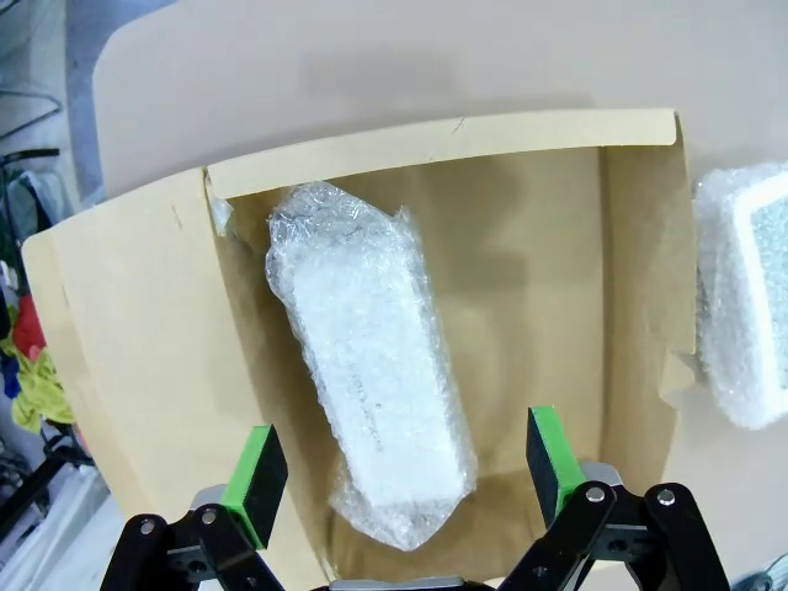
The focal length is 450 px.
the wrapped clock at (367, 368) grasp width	6cm.
